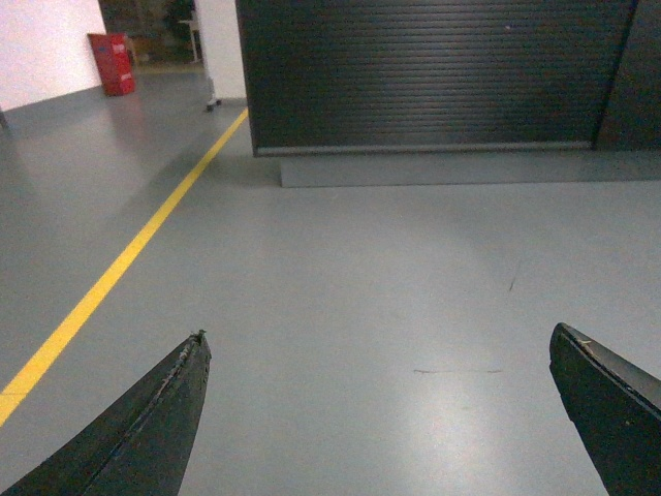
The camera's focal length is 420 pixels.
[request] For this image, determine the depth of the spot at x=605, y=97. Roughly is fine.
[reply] 1.6 m
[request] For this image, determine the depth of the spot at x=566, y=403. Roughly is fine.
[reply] 0.1 m
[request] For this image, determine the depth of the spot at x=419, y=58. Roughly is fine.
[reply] 1.5 m
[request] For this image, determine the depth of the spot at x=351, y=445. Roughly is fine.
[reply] 0.7 m
